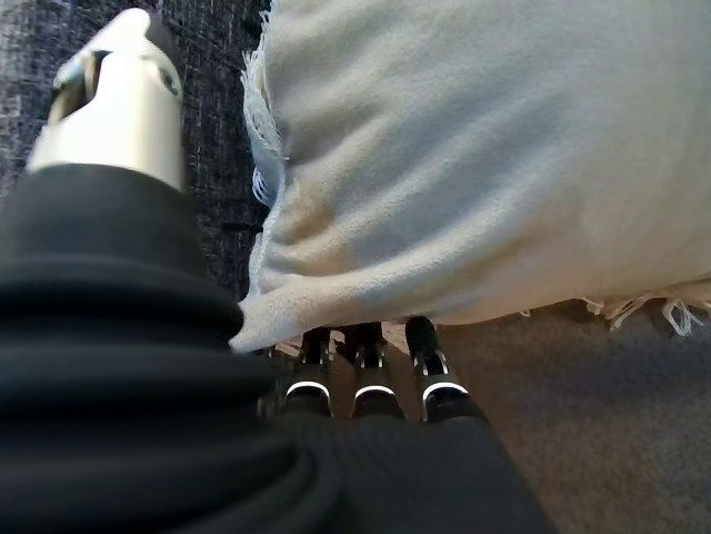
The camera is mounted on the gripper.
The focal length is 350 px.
Operator: Depth reading at the point at (639, 328)?
Robot: Approximately 286 millimetres.
Operator: the camera and the point at (548, 491) more than 220 millimetres apart?
Robot: Yes.
Operator: How far off is the point at (496, 417) from whoever took this picture?
Robot: Approximately 341 millimetres.
Operator: depth of the point at (650, 334)
Robot: Approximately 281 millimetres.
Operator: How distant is the point at (528, 354) from the point at (519, 448)?
Robot: Approximately 88 millimetres.
Operator: Estimate the camera's range to the point at (519, 448).
Robot: Approximately 329 millimetres.
Operator: If I'm looking through this camera, how far away is the point at (528, 354)?
Robot: Approximately 328 millimetres.
Operator: Camera distance of the point at (511, 435)?
Robot: Approximately 333 millimetres.
